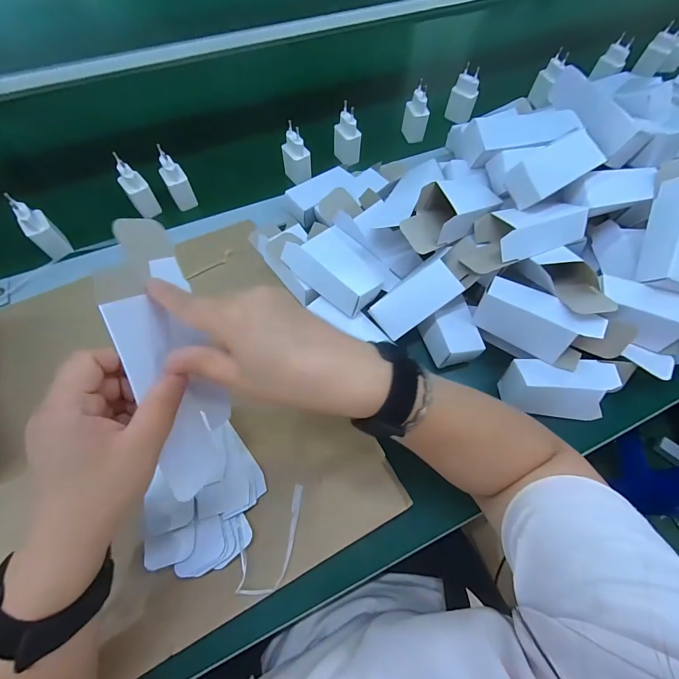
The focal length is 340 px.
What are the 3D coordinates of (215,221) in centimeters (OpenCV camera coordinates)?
(-16.6, -15.8, 46.0)

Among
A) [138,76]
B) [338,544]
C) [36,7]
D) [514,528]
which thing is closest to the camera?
[514,528]

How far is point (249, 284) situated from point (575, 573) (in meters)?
0.415

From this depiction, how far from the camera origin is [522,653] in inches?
6.40

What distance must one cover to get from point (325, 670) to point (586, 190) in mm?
478

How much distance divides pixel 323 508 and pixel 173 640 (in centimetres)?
14.5

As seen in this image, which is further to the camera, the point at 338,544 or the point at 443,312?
the point at 443,312

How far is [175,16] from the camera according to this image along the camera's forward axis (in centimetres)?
99.1

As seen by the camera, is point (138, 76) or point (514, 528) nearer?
point (514, 528)

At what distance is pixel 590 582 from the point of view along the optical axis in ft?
0.562

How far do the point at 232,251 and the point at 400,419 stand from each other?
12.83 inches

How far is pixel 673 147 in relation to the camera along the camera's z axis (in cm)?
39.7

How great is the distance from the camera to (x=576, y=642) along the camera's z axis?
152mm

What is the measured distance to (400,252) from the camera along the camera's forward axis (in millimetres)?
400

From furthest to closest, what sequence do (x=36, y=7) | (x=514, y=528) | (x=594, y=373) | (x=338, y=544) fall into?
(x=36, y=7) → (x=594, y=373) → (x=338, y=544) → (x=514, y=528)

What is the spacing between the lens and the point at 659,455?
1.048 m

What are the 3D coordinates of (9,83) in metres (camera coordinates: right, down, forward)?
(-0.570, -0.443, 0.595)

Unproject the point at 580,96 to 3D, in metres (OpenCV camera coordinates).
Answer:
(0.299, -0.302, 0.428)

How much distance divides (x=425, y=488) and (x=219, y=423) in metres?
0.188

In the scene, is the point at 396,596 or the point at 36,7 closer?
the point at 396,596

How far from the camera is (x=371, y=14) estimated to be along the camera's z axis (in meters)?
0.711

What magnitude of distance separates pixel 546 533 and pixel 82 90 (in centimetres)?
84.0

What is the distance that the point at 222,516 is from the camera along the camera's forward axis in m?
0.297
